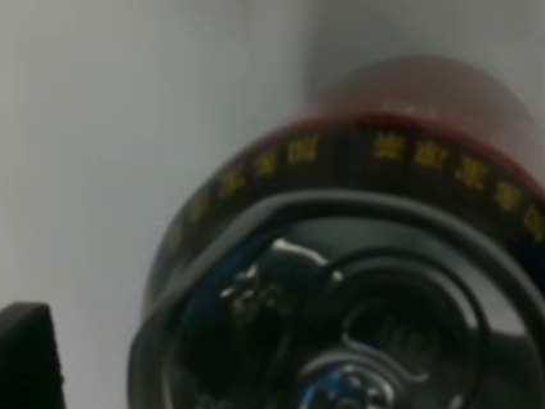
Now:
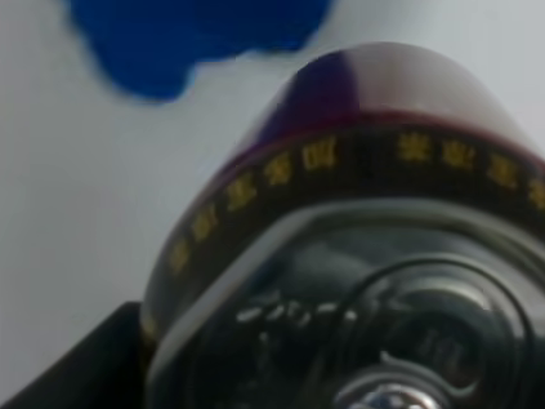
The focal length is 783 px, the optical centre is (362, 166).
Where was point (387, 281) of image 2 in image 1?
moved
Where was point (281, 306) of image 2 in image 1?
moved
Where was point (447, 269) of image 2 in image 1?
moved
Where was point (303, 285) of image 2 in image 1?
moved
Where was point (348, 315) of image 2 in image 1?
moved
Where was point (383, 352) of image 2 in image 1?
moved
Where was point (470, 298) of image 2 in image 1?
moved
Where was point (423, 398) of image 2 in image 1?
moved
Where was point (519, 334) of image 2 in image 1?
moved
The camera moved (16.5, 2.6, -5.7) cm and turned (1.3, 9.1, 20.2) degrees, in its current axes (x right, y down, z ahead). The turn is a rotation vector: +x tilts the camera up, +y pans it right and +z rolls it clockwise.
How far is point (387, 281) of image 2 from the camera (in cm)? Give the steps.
In image 1: it moved, so can't triangulate
Depth by eye: about 8.4 cm
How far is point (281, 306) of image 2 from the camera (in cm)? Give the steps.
In image 1: it moved, so can't triangulate
Depth by eye: about 8.5 cm
